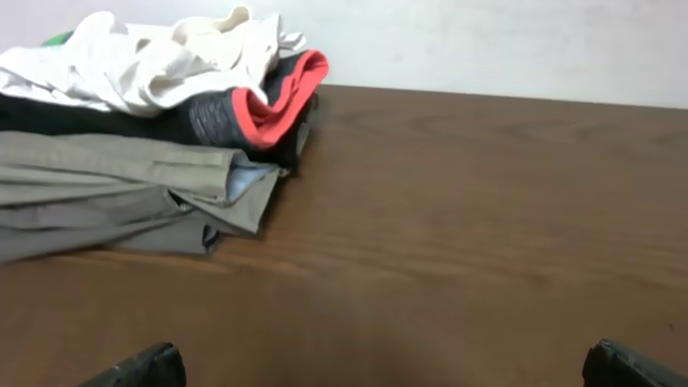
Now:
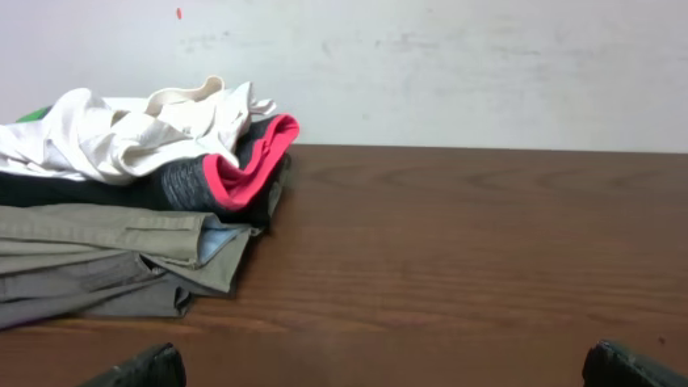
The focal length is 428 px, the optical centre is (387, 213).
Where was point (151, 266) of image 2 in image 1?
[179, 202]
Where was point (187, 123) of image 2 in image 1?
[213, 55]
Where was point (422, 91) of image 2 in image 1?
[459, 31]
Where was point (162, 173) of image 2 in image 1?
[189, 106]
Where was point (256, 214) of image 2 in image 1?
[284, 154]
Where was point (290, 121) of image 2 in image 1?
[320, 58]
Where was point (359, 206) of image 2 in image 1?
[388, 152]
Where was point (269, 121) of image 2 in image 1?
[298, 57]
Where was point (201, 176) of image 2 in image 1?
[230, 110]
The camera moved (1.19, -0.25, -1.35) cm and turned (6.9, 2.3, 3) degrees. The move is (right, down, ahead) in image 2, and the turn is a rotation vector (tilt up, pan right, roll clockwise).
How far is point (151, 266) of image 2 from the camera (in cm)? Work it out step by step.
Match in image 1: (179, 202)
Lens distortion: small
Corrected for the turn = (179, 202) rotated by (-6.9, -2.3, -3) degrees = (157, 266)
Disparity in x = 157 - 151 = 6 px, too small to triangulate
Depth by eye ~ 30.3 cm
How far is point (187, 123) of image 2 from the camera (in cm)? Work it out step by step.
Match in image 1: (213, 55)
Lens distortion: small
Corrected for the turn = (213, 55) rotated by (-6.9, -2.3, -3) degrees = (193, 119)
Disparity in x = 193 - 187 = 6 px, too small to triangulate
Depth by eye ~ 42.5 cm
